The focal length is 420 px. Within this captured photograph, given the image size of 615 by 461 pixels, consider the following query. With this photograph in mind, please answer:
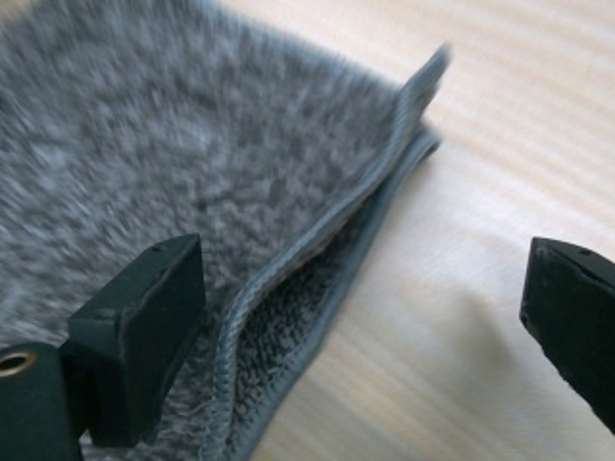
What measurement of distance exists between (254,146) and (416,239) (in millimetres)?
52

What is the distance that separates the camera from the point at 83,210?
101 millimetres

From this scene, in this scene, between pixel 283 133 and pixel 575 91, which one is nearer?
pixel 283 133

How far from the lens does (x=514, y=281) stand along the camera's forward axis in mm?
113

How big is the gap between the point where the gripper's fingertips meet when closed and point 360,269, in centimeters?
0.5

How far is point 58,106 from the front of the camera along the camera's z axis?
0.374 ft

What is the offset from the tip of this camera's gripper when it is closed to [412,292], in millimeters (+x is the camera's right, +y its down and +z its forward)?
(15, 9, 1)

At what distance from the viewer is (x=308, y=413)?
103 millimetres

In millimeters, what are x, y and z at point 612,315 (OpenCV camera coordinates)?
(50, 14, 66)

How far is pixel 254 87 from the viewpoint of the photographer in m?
0.117

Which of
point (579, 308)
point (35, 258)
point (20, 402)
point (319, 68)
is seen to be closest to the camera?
point (20, 402)

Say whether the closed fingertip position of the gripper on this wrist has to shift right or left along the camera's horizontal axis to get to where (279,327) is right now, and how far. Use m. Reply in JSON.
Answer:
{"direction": "left", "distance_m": 0.020}

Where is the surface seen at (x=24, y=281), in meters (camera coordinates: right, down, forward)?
(-0.063, 0.011, 0.095)

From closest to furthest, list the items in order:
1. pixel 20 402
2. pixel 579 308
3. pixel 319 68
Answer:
pixel 20 402
pixel 579 308
pixel 319 68

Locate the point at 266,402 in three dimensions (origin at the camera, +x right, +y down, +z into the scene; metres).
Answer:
(-0.009, 0.037, 0.089)

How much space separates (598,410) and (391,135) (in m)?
0.071

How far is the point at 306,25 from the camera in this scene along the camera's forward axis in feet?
0.495

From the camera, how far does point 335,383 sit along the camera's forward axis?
0.105 m

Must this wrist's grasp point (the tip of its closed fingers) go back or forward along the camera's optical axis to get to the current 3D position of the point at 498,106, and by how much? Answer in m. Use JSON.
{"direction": "forward", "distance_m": 0.023}

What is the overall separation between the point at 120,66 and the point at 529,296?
0.403ft

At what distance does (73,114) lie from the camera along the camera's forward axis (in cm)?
11.3

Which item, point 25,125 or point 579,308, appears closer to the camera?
point 579,308

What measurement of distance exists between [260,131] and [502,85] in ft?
0.284

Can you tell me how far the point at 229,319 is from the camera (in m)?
0.089

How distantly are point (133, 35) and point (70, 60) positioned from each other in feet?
0.063

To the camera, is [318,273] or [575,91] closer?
[318,273]
